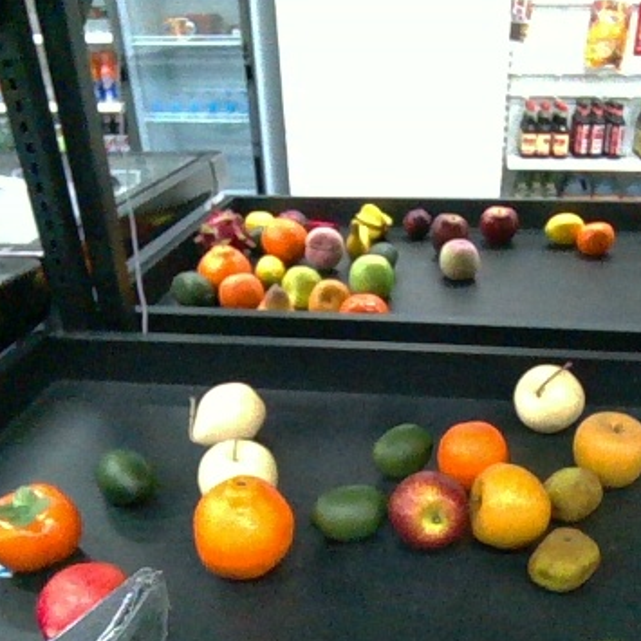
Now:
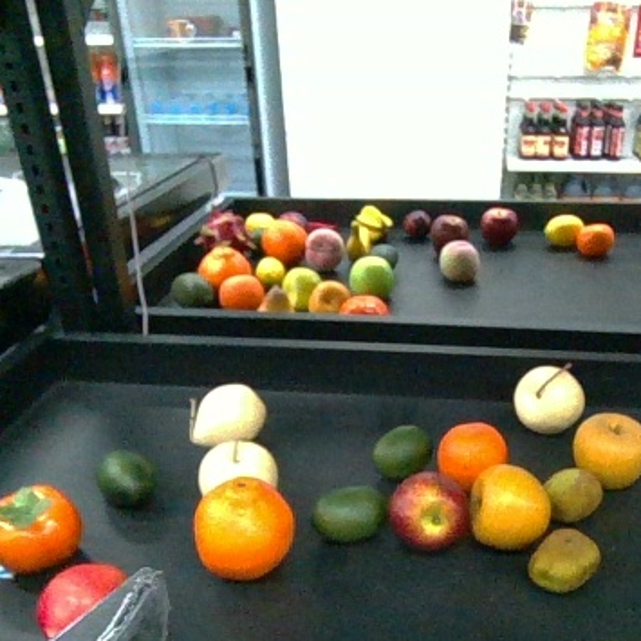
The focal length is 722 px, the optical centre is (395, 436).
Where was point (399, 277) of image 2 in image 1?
[399, 275]
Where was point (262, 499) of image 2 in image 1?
[262, 498]
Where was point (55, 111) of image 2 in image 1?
[54, 109]
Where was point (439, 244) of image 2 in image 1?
[439, 243]
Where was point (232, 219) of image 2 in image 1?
[231, 217]
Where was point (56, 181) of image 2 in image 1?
[56, 179]
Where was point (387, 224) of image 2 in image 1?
[387, 223]
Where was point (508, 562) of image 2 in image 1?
[507, 561]
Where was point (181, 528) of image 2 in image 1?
[181, 526]
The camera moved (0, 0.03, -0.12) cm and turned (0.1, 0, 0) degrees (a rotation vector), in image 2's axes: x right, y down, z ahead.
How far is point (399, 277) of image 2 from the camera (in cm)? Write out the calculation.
Same point in image 1: (399, 275)
Lens distortion: small
Corrected for the turn = (399, 275) rotated by (-0.1, 0, 0) degrees = (399, 276)
Disparity in y = 276 - 277 = -1 px, too small to triangulate
Estimated depth: about 150.1 cm
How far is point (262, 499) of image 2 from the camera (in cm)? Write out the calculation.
Same point in image 1: (262, 498)
Lens distortion: small
Corrected for the turn = (262, 498) rotated by (-0.1, 0, 0) degrees = (262, 499)
Disparity in x = 262 - 262 = 0 px, too small to triangulate
Estimated depth: about 68.2 cm
